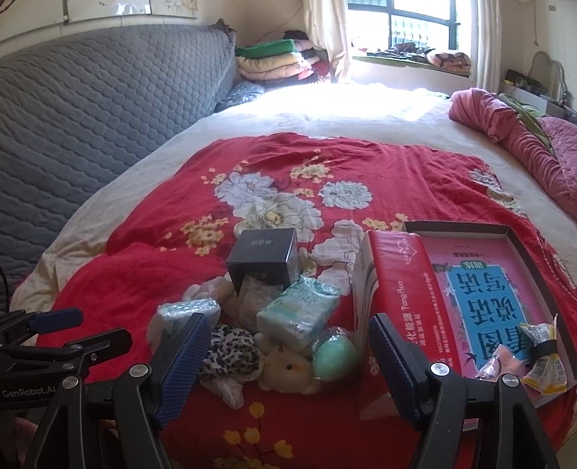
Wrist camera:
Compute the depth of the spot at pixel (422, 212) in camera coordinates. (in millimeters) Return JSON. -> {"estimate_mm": 441}
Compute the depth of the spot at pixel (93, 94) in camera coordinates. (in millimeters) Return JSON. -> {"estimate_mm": 576}
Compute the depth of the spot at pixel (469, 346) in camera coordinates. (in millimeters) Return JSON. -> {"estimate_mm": 232}
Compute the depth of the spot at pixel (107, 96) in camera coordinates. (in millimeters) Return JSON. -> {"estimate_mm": 636}
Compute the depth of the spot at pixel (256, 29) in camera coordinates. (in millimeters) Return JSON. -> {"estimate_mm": 2130}
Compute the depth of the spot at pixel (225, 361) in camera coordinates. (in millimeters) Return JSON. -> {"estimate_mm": 227}
